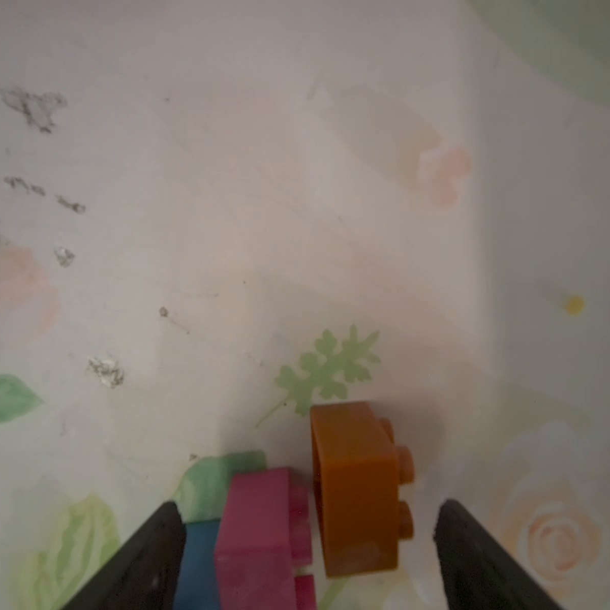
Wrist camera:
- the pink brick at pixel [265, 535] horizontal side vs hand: Left.
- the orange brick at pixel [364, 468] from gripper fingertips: 21 mm.
